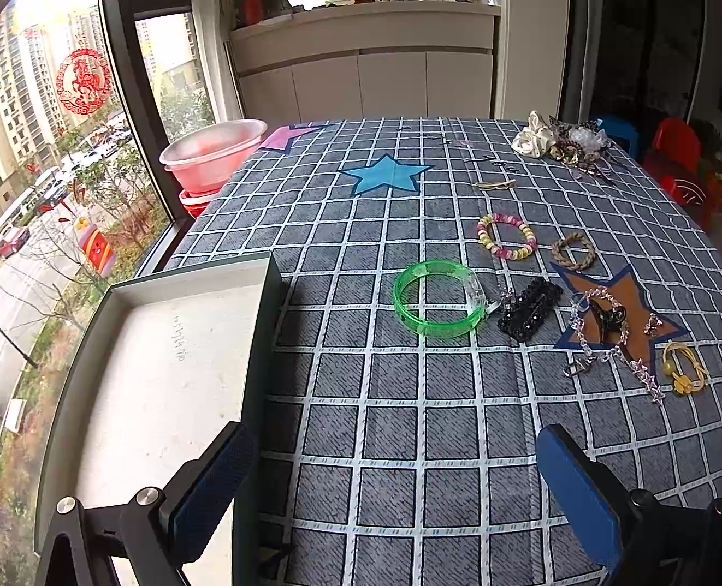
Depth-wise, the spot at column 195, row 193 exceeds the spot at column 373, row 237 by 27.4 inches.
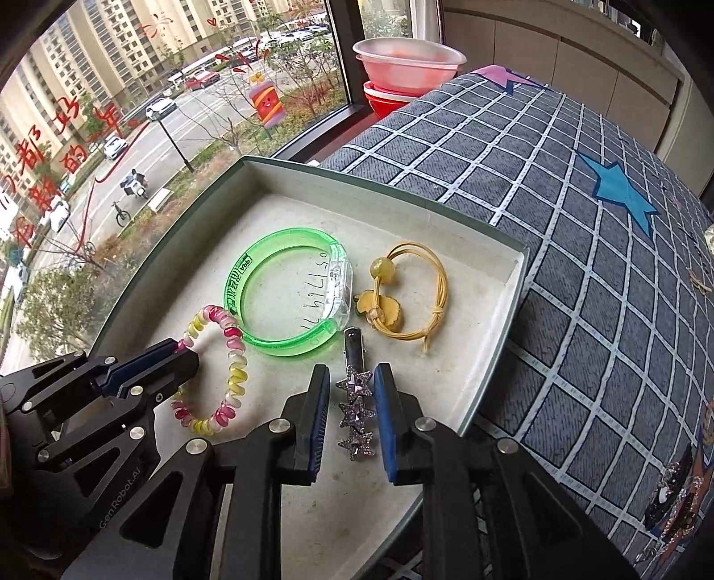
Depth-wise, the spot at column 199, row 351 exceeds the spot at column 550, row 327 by 0.9 inches.
